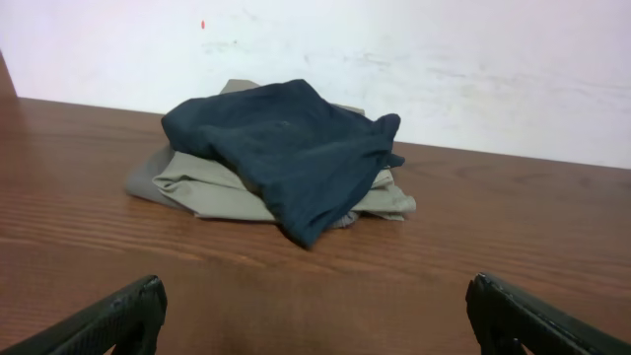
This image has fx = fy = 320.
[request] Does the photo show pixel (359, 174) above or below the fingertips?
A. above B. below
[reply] A.
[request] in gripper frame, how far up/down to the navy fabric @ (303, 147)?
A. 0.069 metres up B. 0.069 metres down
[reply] B.
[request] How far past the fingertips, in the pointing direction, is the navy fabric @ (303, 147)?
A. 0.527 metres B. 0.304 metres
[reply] B.
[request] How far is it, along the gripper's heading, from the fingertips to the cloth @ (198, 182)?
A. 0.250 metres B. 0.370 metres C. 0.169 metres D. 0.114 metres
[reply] A.
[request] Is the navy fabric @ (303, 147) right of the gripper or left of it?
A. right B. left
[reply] B.
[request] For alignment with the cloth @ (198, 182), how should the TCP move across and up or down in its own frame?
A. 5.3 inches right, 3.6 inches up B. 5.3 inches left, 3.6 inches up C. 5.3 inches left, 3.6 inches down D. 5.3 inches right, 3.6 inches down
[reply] C.
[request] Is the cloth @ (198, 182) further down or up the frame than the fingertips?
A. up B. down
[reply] A.
